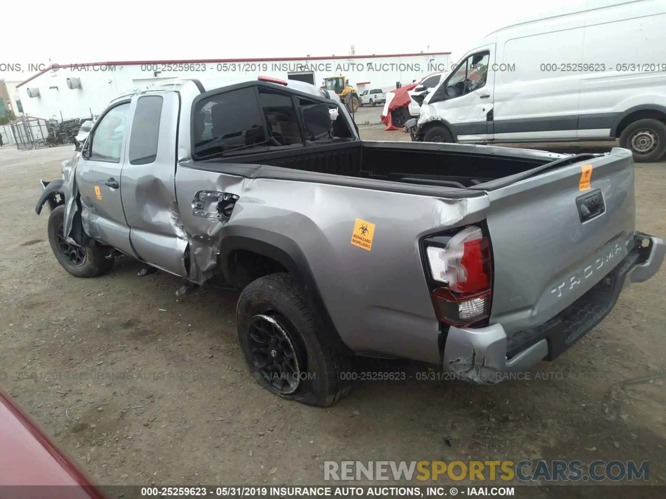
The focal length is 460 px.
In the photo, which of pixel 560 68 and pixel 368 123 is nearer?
pixel 560 68

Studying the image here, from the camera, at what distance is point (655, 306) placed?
3.55 metres

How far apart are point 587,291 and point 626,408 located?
0.73 metres

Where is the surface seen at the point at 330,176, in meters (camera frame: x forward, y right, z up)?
(2.38, -0.01, 0.38)

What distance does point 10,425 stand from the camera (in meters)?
1.32

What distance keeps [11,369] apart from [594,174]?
4043mm

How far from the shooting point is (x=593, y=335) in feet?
10.7

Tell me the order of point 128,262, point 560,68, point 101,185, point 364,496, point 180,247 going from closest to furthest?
point 364,496
point 180,247
point 101,185
point 128,262
point 560,68

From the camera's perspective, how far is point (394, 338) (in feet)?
6.99

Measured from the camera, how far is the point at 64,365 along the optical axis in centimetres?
341

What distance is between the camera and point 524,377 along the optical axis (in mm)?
2723

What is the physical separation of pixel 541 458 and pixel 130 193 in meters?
3.23

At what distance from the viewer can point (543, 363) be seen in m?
2.99

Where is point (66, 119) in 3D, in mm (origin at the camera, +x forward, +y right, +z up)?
(31031, -17893, 8743)

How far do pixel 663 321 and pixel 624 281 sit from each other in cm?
113

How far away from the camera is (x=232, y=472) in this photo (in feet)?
7.69

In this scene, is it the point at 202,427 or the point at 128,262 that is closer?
the point at 202,427

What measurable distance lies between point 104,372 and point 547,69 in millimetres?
8259

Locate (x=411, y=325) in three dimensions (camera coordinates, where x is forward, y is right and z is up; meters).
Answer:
(2.05, 0.35, -0.34)

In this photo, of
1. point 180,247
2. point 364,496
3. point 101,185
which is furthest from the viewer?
point 101,185

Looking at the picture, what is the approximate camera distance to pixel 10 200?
9938mm

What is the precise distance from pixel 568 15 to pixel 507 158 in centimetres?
614

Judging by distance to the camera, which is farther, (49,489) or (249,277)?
(249,277)
